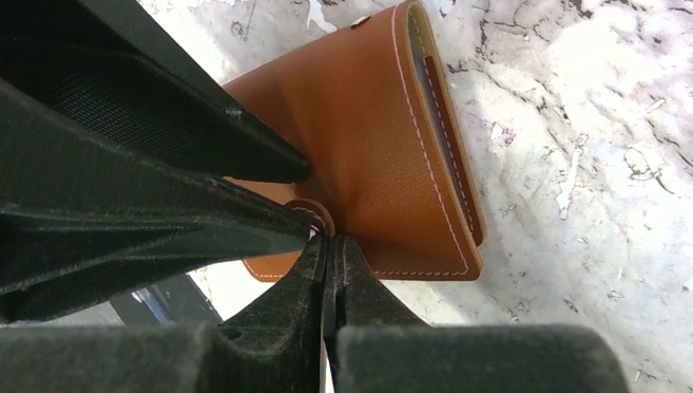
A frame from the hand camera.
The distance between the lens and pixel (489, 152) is 126 mm.
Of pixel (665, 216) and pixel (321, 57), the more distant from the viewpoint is pixel (321, 57).
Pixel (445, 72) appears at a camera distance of 125 mm.
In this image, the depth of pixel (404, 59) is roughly 113 mm.
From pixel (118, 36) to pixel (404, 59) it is 65 mm.
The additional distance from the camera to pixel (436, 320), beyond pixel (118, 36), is 67 mm.
